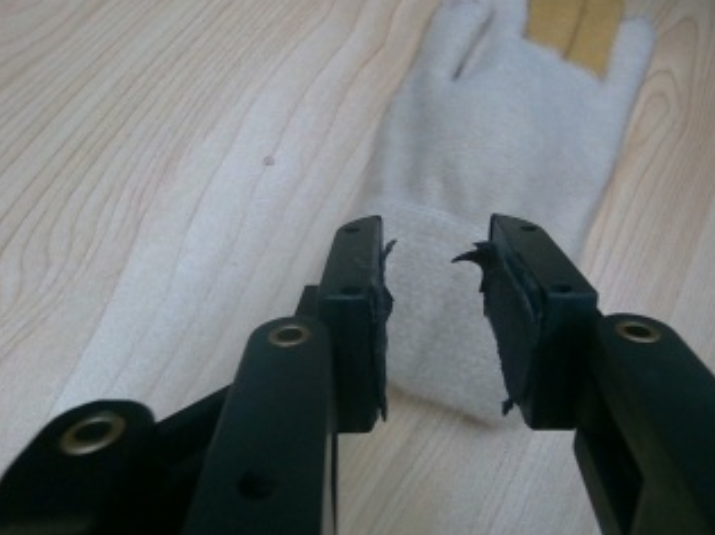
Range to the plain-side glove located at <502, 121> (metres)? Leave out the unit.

0.155

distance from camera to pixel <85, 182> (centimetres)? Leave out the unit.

18.0

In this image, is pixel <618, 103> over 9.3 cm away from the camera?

Yep.

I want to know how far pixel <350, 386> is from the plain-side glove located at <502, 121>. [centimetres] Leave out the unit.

11.0

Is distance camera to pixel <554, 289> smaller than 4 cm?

Nope.

